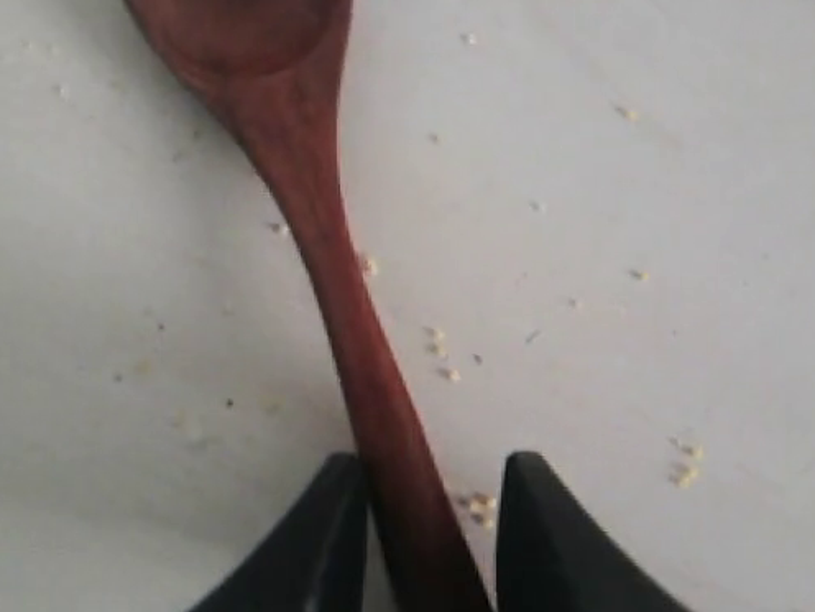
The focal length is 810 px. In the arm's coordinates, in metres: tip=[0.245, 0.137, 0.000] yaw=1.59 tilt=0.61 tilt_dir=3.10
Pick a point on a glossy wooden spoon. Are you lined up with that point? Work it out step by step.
Glossy wooden spoon: pixel (244, 15)
Going straight down, the gripper lands at: (434, 510)
Offset right in the picture ≈ -0.034 m
Offset up in the picture ≈ 0.082 m
Picture right, in the arm's axes = (cos(yaw), sin(yaw)) = (cos(1.59), sin(1.59)) = (-0.019, 1.000)
Picture up, in the arm's axes = (-sin(yaw), cos(yaw)) = (-1.000, -0.019)
Move = offset right · picture right + offset up · picture up = -0.034 · (-0.019, 1.000) + 0.082 · (-1.000, -0.019) = (-0.081, -0.036) m
Goal = tip + move = (0.245, 0.137) + (-0.081, -0.036) = (0.164, 0.101) m
Length of the move = √((-0.081)² + (-0.036)²) = 0.089 m
Lined up (within 0.02 m)? 0.089 ≥ 0.02, so no
